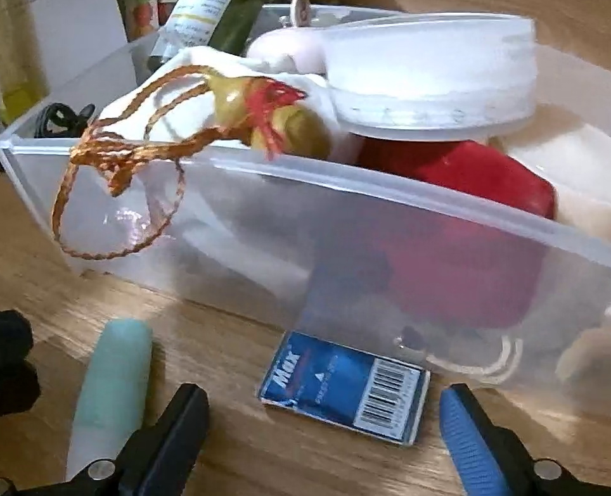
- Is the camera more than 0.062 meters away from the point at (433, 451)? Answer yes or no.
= Yes
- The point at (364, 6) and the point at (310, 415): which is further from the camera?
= point at (364, 6)
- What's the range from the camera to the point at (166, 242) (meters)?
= 0.124
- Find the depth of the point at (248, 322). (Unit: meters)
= 0.143
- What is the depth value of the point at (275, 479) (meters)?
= 0.102
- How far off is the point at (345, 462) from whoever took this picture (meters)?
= 0.105
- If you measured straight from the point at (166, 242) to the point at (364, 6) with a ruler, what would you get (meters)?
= 0.262
